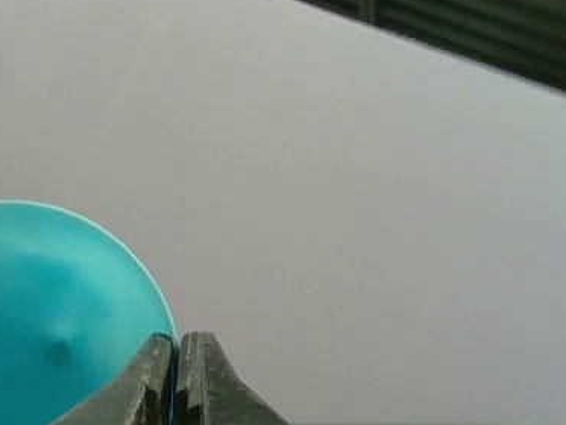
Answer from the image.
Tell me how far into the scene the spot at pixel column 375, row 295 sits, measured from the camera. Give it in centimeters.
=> 62.4
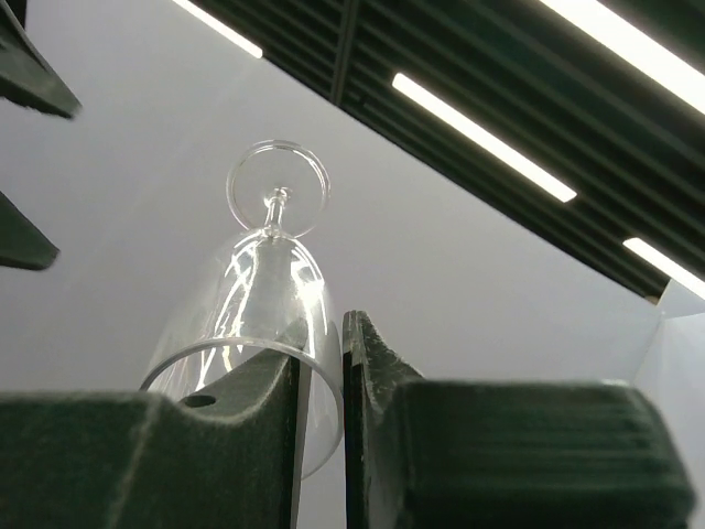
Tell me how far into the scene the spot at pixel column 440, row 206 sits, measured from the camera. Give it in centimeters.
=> 72.8
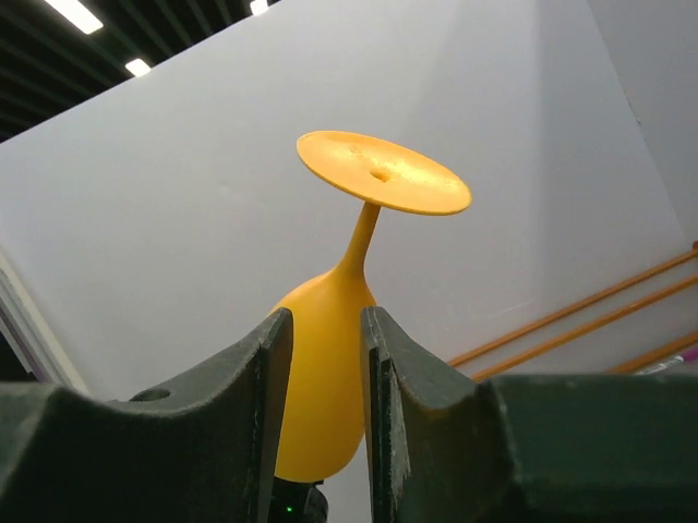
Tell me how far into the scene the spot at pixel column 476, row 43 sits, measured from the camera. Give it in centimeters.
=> 67.9
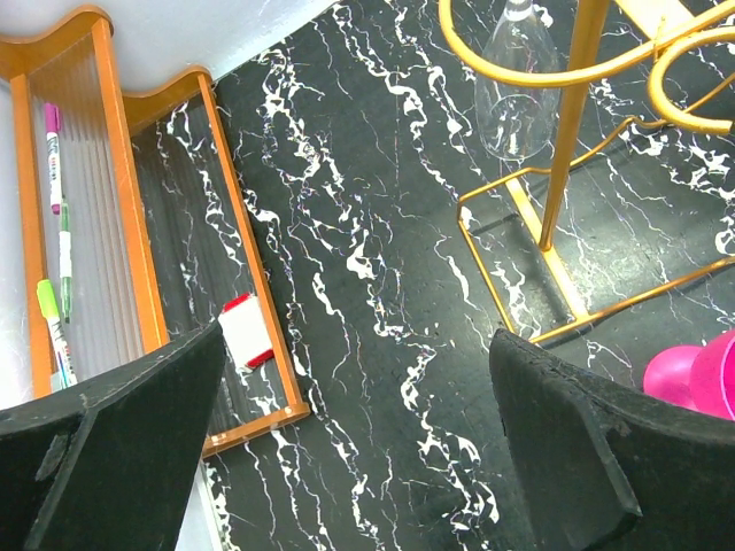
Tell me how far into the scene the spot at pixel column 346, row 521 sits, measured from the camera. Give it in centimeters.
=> 44.2
